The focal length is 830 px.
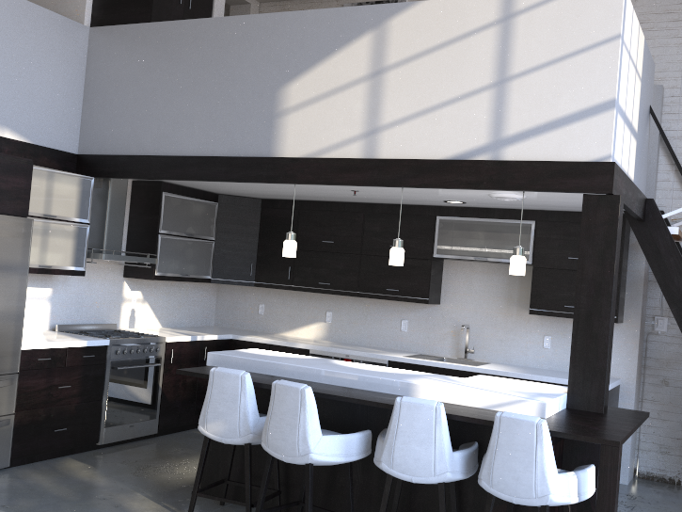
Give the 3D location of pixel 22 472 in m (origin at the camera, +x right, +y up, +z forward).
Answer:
(-2.22, -1.51, 5.72)

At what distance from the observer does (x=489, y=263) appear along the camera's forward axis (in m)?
7.84

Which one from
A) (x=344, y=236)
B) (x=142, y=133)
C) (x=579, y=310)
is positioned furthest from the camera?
(x=344, y=236)

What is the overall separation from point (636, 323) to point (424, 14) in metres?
3.33

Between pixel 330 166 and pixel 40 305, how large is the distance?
9.07ft

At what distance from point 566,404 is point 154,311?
441 cm

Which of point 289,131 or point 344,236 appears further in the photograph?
point 344,236

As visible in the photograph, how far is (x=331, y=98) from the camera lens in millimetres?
6034

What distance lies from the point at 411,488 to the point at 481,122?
238 centimetres

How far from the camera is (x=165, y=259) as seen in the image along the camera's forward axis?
7691 mm

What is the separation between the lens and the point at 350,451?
15.3 ft

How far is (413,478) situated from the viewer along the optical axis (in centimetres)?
444

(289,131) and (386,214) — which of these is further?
(386,214)

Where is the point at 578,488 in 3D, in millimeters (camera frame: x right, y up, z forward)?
(1197, -1168, 4257)

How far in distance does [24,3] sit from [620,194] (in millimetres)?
4660

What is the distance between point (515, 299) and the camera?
7.72m

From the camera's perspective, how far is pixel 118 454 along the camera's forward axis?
6538 millimetres

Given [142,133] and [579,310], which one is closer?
[579,310]

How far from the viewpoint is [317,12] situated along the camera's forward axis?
6125 millimetres

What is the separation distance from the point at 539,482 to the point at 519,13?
3.01 metres

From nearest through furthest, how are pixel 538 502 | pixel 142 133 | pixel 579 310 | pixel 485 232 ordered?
1. pixel 538 502
2. pixel 579 310
3. pixel 142 133
4. pixel 485 232

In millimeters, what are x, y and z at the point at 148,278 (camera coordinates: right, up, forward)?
(-1768, -203, 7583)

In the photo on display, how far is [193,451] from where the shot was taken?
689cm
